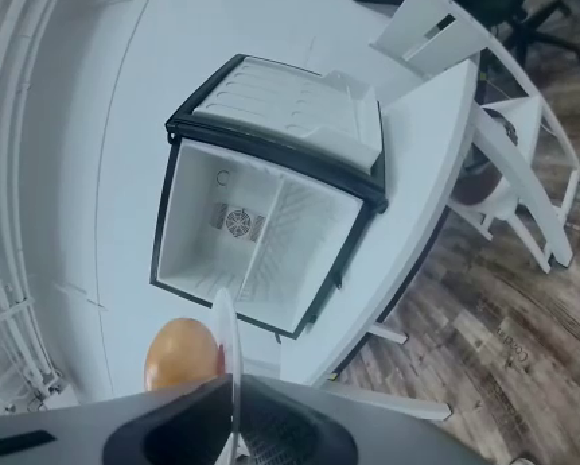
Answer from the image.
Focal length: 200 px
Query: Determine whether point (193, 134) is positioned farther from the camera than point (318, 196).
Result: nope
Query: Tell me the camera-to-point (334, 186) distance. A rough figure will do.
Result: 44 cm
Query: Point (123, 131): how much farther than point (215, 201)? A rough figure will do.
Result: 31 cm
